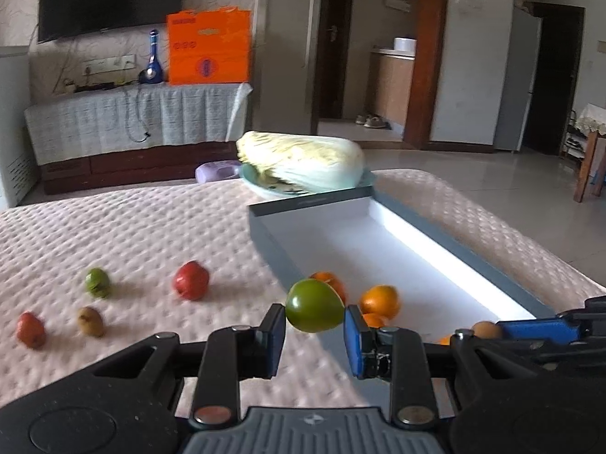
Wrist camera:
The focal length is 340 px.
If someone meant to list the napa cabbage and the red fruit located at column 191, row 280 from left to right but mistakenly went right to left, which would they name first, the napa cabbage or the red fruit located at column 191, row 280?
the napa cabbage
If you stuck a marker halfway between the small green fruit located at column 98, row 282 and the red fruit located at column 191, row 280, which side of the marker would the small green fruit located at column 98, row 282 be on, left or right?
left
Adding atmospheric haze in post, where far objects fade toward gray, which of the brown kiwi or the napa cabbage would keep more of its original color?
the brown kiwi
